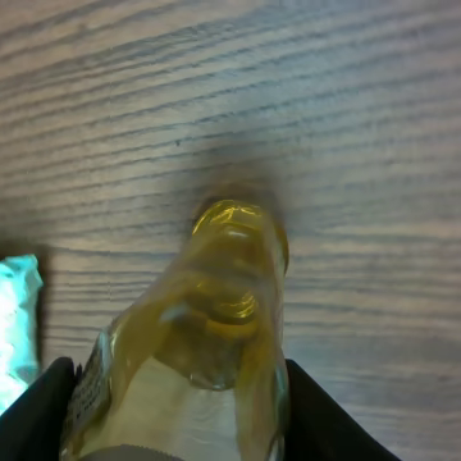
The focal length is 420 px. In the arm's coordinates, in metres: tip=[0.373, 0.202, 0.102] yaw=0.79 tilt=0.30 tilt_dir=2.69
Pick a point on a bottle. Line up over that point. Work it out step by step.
Bottle: pixel (182, 392)
Spot straight below the gripper: (211, 268)
Offset right in the image ≈ 0.003 m
Offset up in the image ≈ 0.014 m, ignoring height (the point only appears below the landing spot because of the viewpoint)
Image right, in the arm's axes = (cos(yaw), sin(yaw)) = (cos(0.79), sin(0.79)) = (0.704, 0.710)
Image up, in the arm's axes = (-sin(yaw), cos(yaw)) = (-0.710, 0.704)
Move = offset right × image right + offset up × image up = 0.003 × (0.704, 0.710) + 0.014 × (-0.710, 0.704) = (-0.008, 0.012) m
Target = tip + move = (0.373, 0.202) + (-0.008, 0.012) = (0.365, 0.214) m
Length of the move = √((-0.008)² + 0.012²) = 0.014 m
Lined up already (within 0.02 m)? 0.014 < 0.02, so yes
